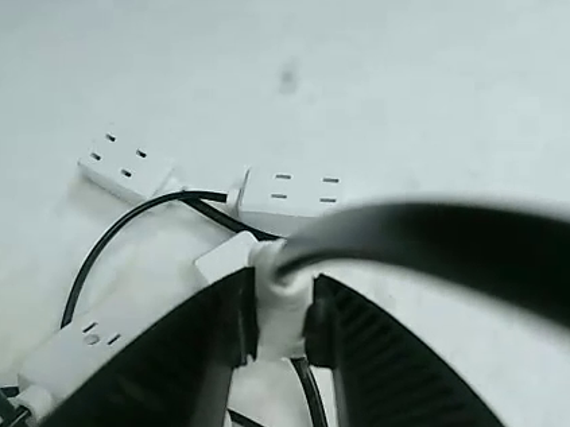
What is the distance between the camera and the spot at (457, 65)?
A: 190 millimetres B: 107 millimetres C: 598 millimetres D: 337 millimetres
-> D
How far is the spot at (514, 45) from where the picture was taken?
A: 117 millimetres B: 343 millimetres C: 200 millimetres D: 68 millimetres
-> B
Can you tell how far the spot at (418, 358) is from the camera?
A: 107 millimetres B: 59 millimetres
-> A
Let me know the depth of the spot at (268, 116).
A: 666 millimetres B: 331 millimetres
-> B
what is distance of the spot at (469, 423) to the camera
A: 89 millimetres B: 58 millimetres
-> A
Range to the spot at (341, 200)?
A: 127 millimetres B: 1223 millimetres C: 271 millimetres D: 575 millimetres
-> C
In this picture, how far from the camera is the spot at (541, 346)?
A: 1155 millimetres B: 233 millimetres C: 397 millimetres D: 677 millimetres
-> B
